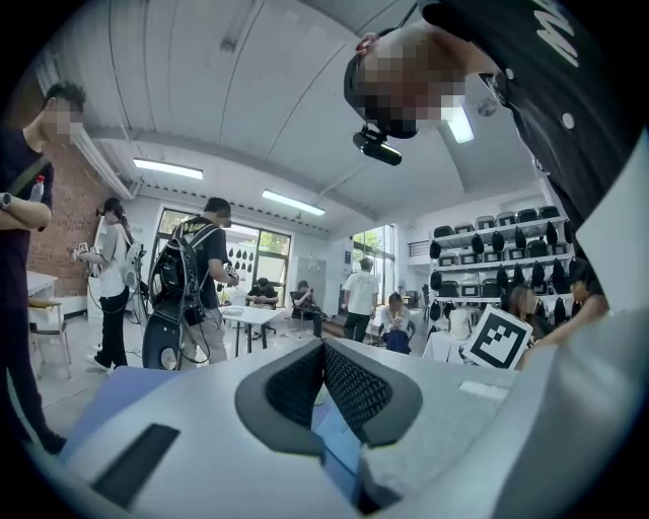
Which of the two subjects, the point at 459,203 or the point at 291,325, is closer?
the point at 459,203

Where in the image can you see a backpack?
(178, 288)

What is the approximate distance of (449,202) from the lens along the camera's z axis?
7.457ft

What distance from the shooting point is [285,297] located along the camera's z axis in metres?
4.494

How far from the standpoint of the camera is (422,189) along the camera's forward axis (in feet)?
7.885

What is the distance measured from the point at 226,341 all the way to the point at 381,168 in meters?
4.030

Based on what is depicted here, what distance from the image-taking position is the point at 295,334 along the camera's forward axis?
3360 mm

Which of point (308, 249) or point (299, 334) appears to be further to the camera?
point (308, 249)

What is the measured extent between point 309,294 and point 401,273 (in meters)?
4.845

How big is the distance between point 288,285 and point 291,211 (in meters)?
2.113

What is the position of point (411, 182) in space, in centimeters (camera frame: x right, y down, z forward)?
(154.6, -135.2, 231.2)

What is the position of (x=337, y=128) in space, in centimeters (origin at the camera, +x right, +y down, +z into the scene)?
(17.1, -159.4, 151.5)

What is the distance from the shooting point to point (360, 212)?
128.57 inches

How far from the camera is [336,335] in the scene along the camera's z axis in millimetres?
3298

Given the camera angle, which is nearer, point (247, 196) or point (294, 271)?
point (247, 196)

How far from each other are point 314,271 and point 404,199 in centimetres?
288.9

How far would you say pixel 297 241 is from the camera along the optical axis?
15.339ft

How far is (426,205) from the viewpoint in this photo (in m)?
2.639
